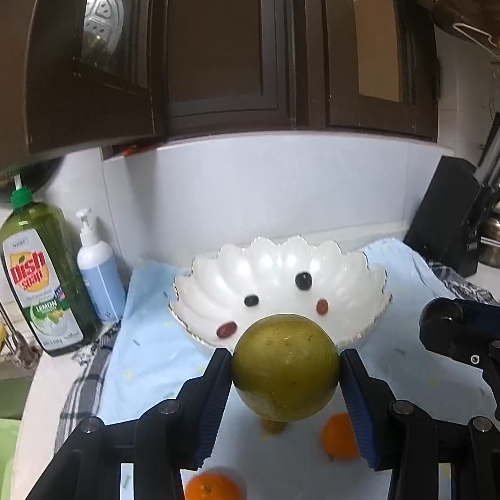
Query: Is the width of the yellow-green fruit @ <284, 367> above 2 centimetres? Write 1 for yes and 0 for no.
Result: 1
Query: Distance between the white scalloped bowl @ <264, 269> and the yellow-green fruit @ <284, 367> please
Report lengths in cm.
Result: 37.4
